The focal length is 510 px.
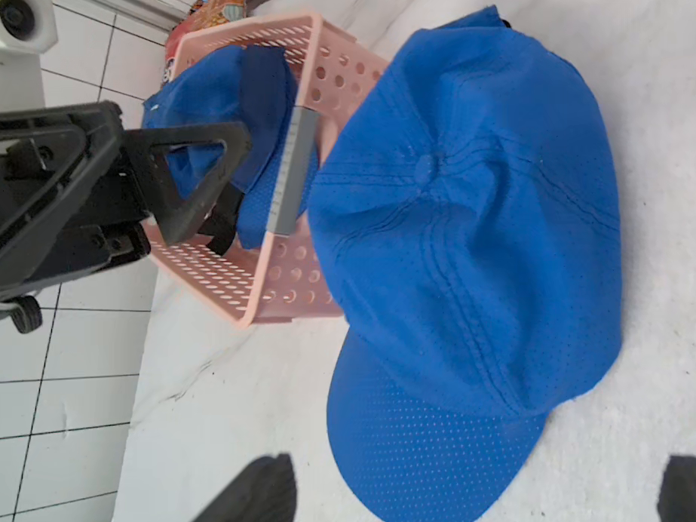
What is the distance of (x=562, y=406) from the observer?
0.847 ft

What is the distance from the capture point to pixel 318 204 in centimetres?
29.3

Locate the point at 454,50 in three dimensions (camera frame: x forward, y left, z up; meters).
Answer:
(0.253, -0.055, 0.104)

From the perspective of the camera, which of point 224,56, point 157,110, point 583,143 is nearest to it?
point 583,143

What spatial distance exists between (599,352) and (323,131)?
0.229 m

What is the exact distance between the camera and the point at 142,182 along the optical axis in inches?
11.16

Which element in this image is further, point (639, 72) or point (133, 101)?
point (133, 101)

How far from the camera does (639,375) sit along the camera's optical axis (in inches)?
8.80

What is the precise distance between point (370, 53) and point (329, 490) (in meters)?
0.308

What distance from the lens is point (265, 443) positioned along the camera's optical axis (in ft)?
1.639

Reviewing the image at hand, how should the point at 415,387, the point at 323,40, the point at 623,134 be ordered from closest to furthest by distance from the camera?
1. the point at 623,134
2. the point at 415,387
3. the point at 323,40

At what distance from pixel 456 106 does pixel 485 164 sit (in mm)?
41

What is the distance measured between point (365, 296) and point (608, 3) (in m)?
0.202

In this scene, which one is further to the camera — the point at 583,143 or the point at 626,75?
the point at 626,75

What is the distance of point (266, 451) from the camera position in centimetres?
49.8

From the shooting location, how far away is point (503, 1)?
31.3cm

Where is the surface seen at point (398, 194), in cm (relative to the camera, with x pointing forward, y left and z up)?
(26.5, -2.7, 3.3)

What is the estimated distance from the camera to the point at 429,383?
10.37 inches

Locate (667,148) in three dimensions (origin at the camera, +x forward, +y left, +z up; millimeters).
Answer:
(217, -156, 50)

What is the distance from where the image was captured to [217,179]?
0.925 feet

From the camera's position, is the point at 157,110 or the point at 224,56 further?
the point at 157,110

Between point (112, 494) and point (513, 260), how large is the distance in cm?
77.2

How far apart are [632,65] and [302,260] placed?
249 mm
